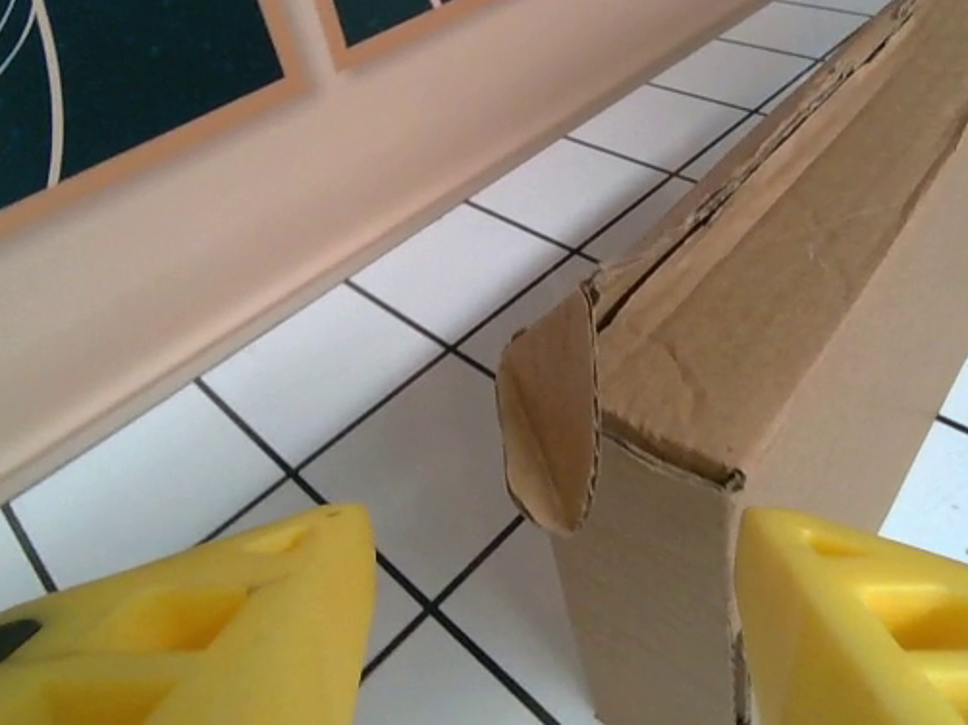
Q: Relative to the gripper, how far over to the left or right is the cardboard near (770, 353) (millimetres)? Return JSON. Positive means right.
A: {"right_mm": 46}
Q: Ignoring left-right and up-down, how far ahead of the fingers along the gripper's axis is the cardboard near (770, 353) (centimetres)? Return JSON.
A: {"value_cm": 7}
